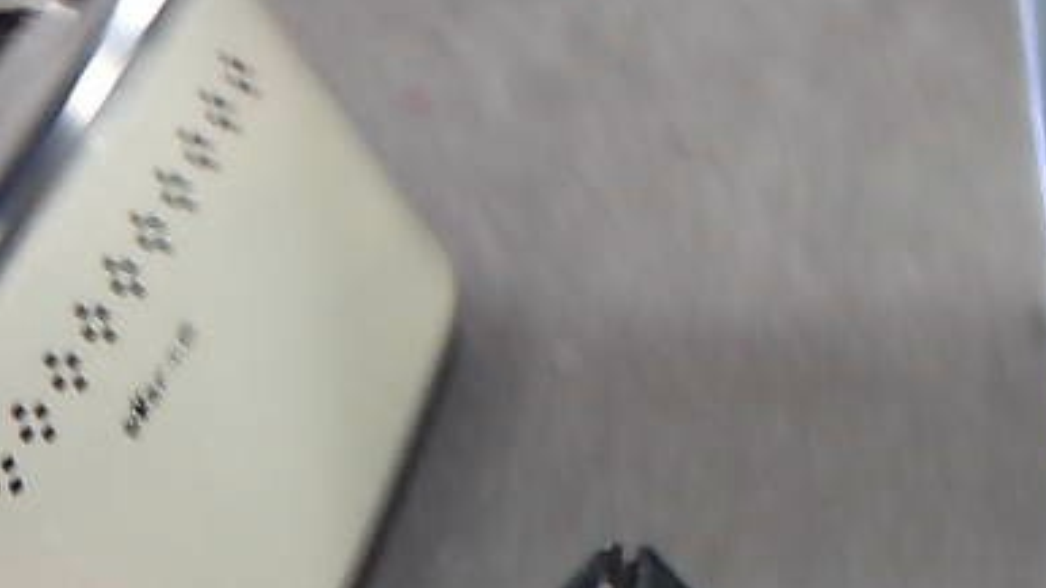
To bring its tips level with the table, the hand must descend 8.3 inches.
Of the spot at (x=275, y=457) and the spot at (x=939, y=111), the spot at (x=275, y=457) is higher.
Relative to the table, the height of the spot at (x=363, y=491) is 1.3 inches.
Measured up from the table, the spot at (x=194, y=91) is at 6.3 inches.
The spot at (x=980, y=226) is 0.0 inches above the table.
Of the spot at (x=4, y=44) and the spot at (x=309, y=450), the spot at (x=4, y=44) is higher.
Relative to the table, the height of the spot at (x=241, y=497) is 3.3 inches.
